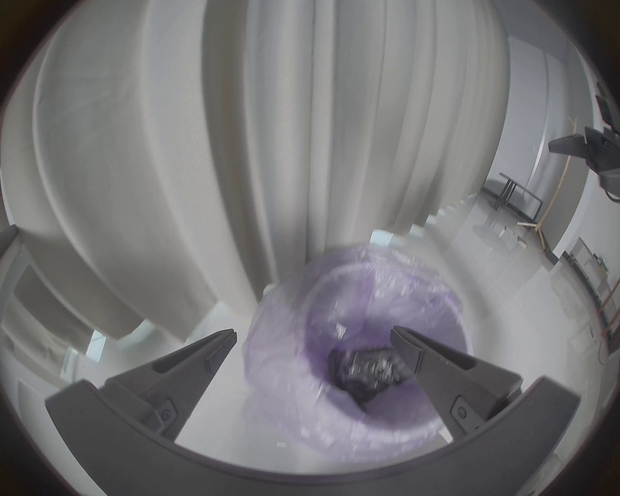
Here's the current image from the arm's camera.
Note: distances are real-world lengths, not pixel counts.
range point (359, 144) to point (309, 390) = 14in
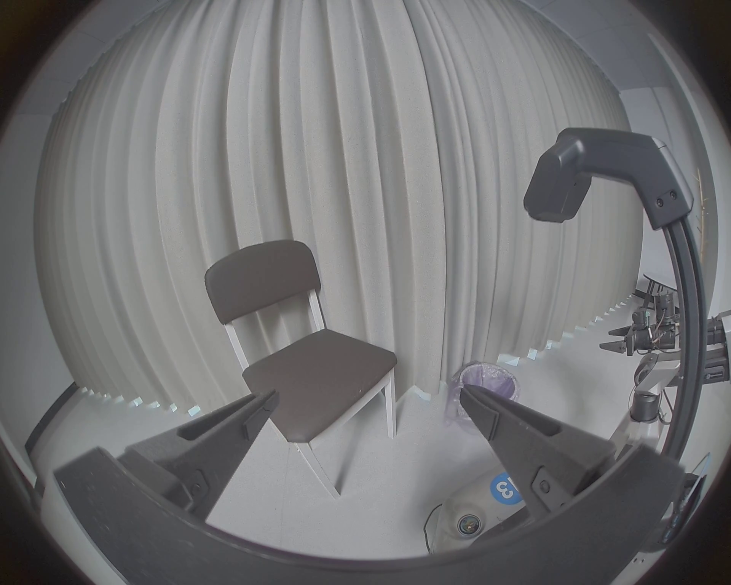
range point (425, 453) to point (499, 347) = 27in
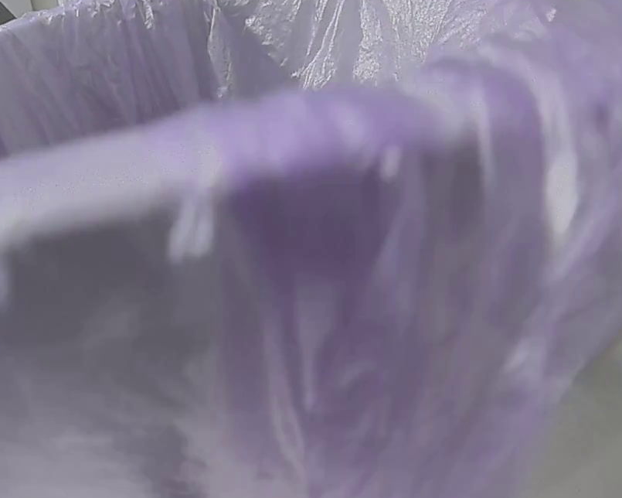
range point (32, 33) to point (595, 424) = 17in
